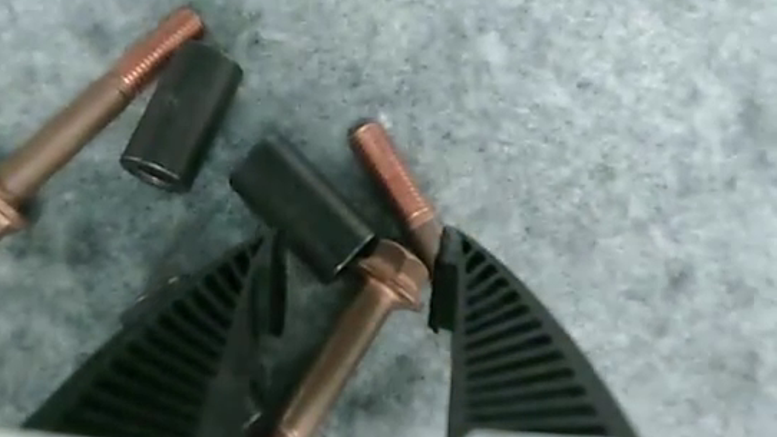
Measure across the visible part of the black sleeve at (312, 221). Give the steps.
True size: about 3.3 cm
Edge pixels: (249, 153), (350, 261)
Apparent size = sqrt((350 - 249)^2 + (261 - 153)^2) = 148 px
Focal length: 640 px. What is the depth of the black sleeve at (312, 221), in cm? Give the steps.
Distance from the camera = focal length * true size / apparent size = 640 * 3.3 / 148 = 14.3 cm
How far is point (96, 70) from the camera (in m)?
0.164
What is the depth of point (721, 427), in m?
0.145
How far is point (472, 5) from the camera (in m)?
0.182
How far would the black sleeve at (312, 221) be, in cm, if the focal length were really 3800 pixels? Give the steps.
Distance from the camera = focal length * true size / apparent size = 3800 * 3.3 / 148 = 84.7 cm
